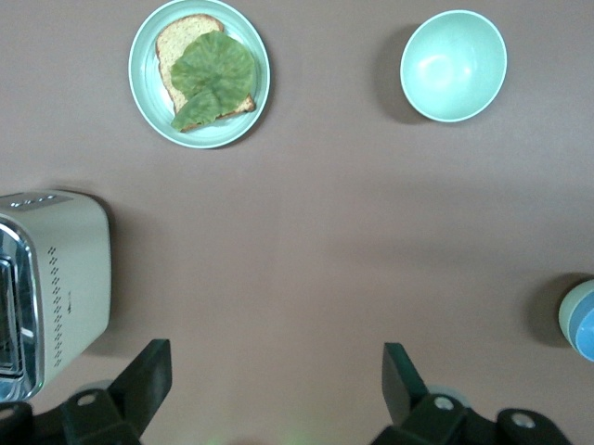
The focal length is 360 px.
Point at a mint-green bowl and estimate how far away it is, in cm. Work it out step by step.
Location: (453, 66)
Edges: (400, 66), (506, 66)
Apparent span = 506 - 400 = 106 px
Actual span ~ 13.5 cm
Depth = focal length * actual span / apparent span = 360 * 13.5 / 106 = 45.8 cm
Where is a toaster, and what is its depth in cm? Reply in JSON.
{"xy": [58, 277], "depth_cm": 45.0}
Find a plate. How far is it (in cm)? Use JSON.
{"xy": [143, 74], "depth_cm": 51.0}
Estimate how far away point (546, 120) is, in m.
0.522
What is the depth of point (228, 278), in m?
0.596
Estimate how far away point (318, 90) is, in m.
0.522
